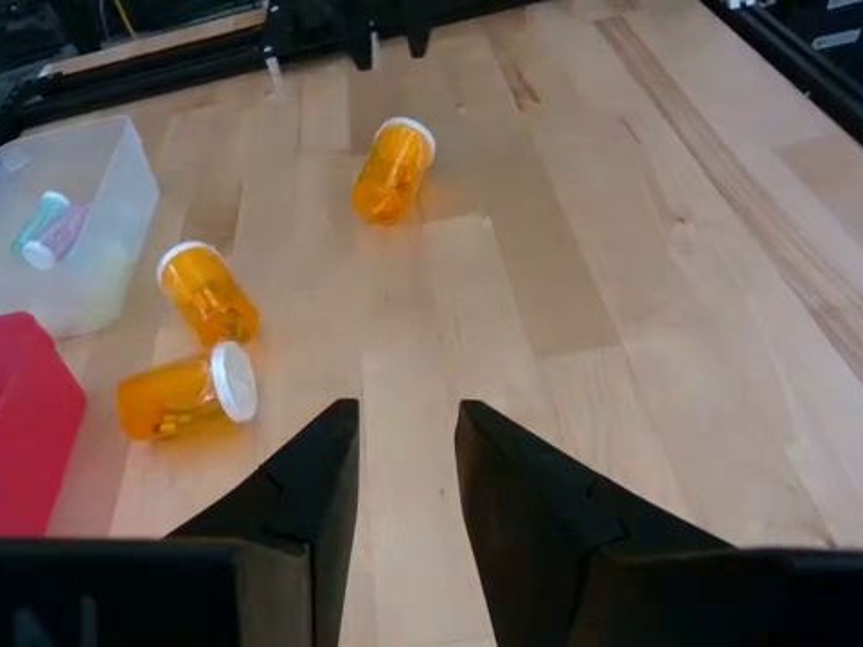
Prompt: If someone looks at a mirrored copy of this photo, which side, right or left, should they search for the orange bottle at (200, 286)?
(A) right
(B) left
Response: A

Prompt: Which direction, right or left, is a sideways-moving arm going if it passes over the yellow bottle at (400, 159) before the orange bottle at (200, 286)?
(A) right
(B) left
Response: B

